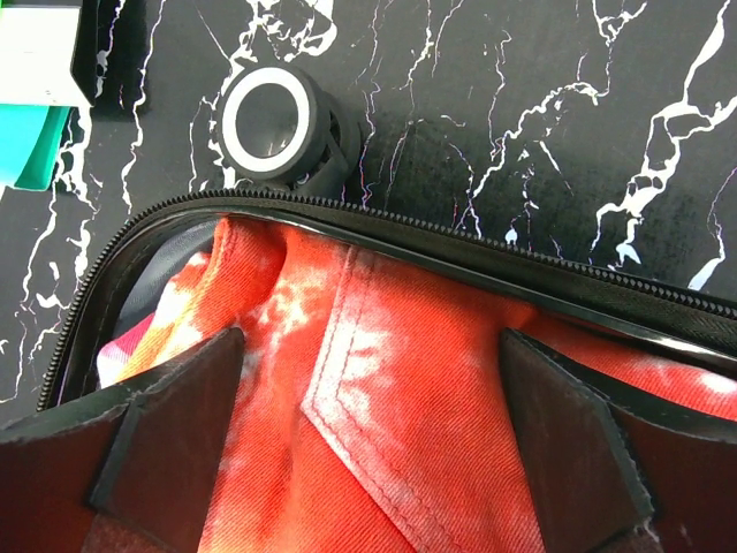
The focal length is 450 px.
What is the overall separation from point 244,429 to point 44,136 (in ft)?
0.796

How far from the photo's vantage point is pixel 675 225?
0.720 ft

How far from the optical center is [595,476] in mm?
85

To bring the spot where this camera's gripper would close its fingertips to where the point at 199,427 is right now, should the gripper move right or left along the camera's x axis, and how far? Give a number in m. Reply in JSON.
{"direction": "left", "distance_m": 0.042}

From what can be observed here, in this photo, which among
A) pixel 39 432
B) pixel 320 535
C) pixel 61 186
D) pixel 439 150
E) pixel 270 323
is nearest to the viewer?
pixel 39 432

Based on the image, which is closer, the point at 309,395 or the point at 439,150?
the point at 309,395

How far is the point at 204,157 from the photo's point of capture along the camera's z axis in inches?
10.20

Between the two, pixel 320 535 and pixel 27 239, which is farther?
pixel 27 239

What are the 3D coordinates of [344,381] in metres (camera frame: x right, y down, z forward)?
(-0.008, 0.028, 0.125)

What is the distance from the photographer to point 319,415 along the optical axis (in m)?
0.123

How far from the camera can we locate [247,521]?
0.392 ft

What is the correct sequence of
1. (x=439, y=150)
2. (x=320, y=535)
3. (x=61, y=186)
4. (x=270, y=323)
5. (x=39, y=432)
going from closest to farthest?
(x=39, y=432)
(x=320, y=535)
(x=270, y=323)
(x=439, y=150)
(x=61, y=186)

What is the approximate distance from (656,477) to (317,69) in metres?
0.241

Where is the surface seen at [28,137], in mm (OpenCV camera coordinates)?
(-201, -84, 260)

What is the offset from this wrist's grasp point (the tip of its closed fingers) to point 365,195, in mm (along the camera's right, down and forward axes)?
(-2, -66, 95)

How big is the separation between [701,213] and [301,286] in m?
0.202

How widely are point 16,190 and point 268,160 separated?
197mm

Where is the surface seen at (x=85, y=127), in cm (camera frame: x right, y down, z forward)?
(-17.5, -9.4, 27.1)

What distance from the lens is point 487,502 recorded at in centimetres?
11.6

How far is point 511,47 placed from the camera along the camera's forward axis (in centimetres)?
22.8

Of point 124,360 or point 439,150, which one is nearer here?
point 124,360

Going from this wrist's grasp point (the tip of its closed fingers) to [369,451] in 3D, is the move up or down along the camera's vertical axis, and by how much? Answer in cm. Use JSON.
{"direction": "down", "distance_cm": 2.5}

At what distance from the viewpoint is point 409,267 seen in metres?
0.131

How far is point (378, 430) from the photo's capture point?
0.119m

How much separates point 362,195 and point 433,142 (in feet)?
0.153

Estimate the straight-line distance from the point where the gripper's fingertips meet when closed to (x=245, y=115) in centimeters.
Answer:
12.2

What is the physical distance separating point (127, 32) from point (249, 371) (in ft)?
0.791
